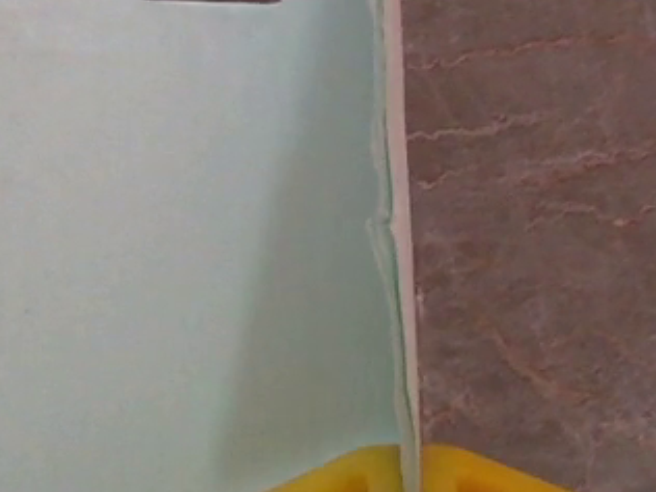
* **pixel (605, 229) rearward offset from pixel (297, 121):** 4 centimeters
* **distance camera to pixel (611, 422):** 18 centimeters
* **depth to pixel (223, 119):** 15 centimeters
* **pixel (200, 368) camera distance:** 14 centimeters
* **closest between pixel (607, 256) and pixel (44, 28):** Pixel (44, 28)
* **Euclidean pixel (611, 422)–pixel (223, 119):** 11 centimeters
